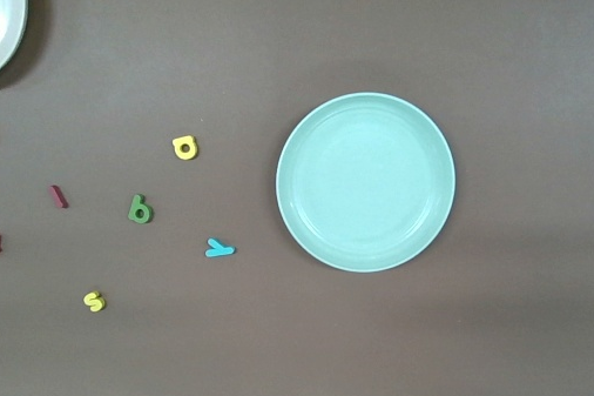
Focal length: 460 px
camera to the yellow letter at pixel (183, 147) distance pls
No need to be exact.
21 inches

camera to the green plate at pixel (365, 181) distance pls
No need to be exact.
21 inches

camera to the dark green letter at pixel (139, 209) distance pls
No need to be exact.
22 inches

